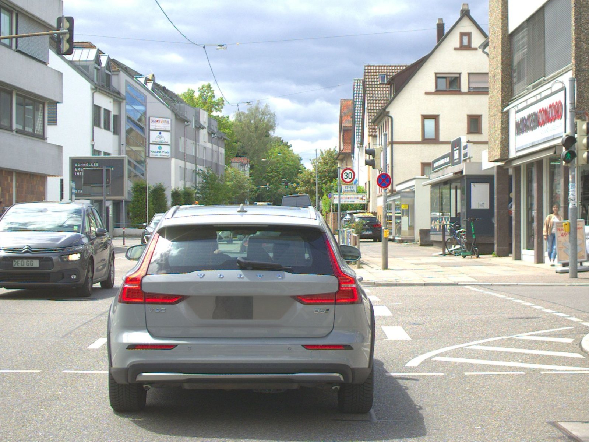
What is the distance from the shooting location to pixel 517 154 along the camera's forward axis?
117 feet

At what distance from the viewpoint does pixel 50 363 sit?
11766 millimetres

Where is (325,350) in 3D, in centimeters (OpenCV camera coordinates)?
(19, 81, 791)

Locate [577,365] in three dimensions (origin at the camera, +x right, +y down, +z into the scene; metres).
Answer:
(2.64, 1.34, 11.80)

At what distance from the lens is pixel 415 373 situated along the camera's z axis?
37.3 ft

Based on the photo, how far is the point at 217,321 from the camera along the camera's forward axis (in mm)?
7940

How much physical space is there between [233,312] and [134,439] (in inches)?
40.9

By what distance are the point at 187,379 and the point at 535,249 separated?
2976 centimetres

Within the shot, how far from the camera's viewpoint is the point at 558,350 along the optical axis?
12928 millimetres

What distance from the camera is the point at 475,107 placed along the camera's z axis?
7565cm

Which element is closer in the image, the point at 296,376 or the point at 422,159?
the point at 296,376

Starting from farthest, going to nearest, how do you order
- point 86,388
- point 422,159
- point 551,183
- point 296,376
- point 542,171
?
point 422,159 → point 542,171 → point 551,183 → point 86,388 → point 296,376

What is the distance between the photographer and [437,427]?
8.63 m

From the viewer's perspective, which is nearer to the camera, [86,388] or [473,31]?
[86,388]

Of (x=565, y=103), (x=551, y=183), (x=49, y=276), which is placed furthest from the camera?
(x=551, y=183)

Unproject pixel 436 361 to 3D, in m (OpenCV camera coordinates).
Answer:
(1.37, 1.35, 12.23)

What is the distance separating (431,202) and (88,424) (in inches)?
2061

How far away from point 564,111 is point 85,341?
1843 centimetres

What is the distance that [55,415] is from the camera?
355 inches

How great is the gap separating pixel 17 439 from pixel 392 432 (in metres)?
2.45

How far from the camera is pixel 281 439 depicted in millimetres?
8184

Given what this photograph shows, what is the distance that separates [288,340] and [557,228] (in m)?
24.2

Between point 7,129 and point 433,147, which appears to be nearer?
point 7,129
